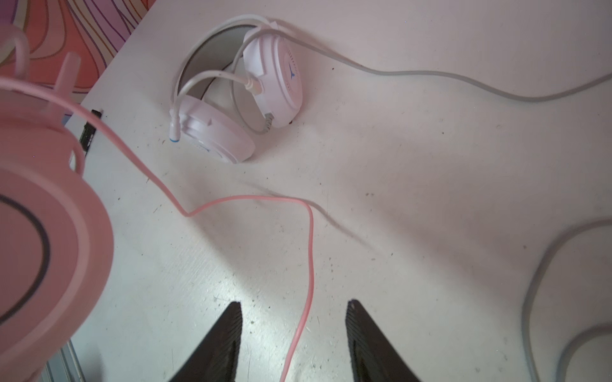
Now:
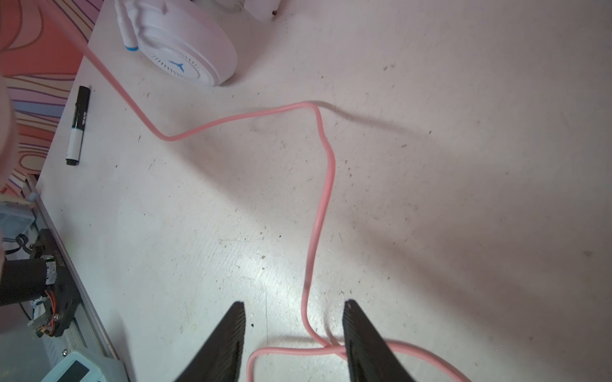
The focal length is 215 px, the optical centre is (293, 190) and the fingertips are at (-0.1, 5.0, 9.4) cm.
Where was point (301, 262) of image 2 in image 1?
[284, 334]
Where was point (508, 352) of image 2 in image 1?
out of view
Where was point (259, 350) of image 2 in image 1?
out of view
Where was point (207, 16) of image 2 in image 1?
[239, 128]
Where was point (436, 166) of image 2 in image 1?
[393, 281]
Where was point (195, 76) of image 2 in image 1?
[218, 157]
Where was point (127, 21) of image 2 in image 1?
[177, 124]
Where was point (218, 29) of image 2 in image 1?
[245, 135]
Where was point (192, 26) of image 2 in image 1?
[227, 135]
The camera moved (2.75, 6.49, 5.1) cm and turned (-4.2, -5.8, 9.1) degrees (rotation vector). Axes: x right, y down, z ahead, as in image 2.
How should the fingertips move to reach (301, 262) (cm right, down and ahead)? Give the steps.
Match in image 1: (284, 334)
Lens distortion: small, but non-square pixels can throw off triangulation
Depth by eye: about 18.2 cm
Right of the camera: about 0.6 cm
Down from the camera: about 5.8 cm
Offset = (right, down, depth) - fingertips = (0.6, 5.8, 18.2) - (-0.1, 5.0, 9.4) = (0.7, 0.8, 8.8) cm
Between the fingers? no
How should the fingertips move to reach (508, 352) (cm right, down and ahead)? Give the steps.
Match in image 1: out of view, so can't triangulate
Depth by eye: about 12.0 cm
Right of the camera: about 12.1 cm
Down from the camera: about 8.5 cm
Offset = (right, down, depth) - fingertips = (12.1, 8.5, 12.0) - (-0.1, 5.0, 9.4) = (12.2, 3.5, 2.6) cm
Between the fingers? no
